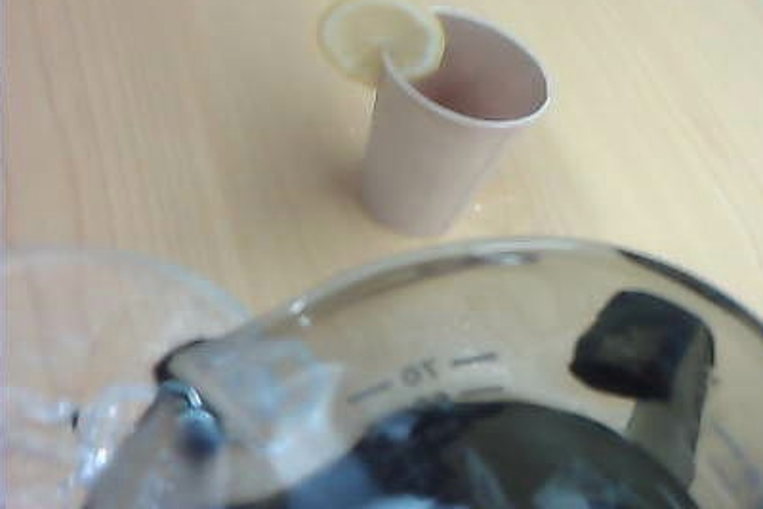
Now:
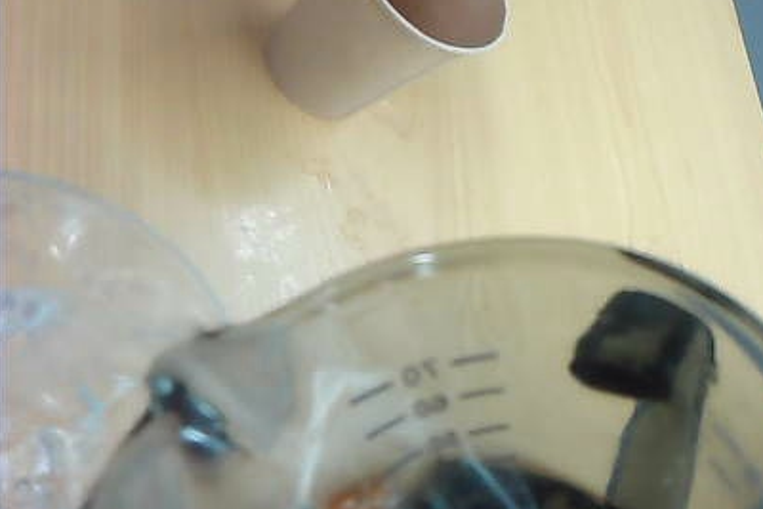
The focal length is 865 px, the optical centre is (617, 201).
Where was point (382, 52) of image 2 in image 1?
[447, 151]
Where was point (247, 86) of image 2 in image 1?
[351, 230]
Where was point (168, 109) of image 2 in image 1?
[288, 269]
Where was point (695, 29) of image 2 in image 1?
[761, 54]
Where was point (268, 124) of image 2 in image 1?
[378, 257]
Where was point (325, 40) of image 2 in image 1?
[398, 162]
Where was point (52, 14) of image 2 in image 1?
[171, 220]
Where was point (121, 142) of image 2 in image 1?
[254, 308]
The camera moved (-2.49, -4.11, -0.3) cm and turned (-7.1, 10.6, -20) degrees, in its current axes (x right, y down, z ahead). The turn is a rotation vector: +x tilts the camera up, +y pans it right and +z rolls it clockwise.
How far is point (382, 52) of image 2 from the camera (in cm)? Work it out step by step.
Same point in image 1: (447, 151)
Lens distortion: small
Without the rotation = (447, 151) rotated by (7.1, -10.6, 20) degrees = (320, -50)
Shift in y = -50 - 52 = -102 px
Pixels from centre = -50 - 201 = -251 px
Depth = (focal length * move down - pixels from centre * move ahead) / shift = (865 * (-4.11) - (-251) * (-0.3)) / (-102) = (-3555.15 - 75.3) / (-102) = -3630.45 / (-102) = 35.6 cm
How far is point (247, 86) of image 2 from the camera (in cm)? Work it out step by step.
Same point in image 1: (351, 230)
Lens distortion: small
Without the rotation = (351, 230) rotated by (7.1, -10.6, 20) degrees = (189, -8)
Shift in y = -8 - 86 = -94 px
Pixels from centre = -8 - 201 = -209 px
Depth = (focal length * move down - pixels from centre * move ahead) / shift = (865 * (-4.11) - (-209) * (-0.3)) / (-94) = (-3555.15 - 62.7) / (-94) = -3617.85 / (-94) = 38.5 cm
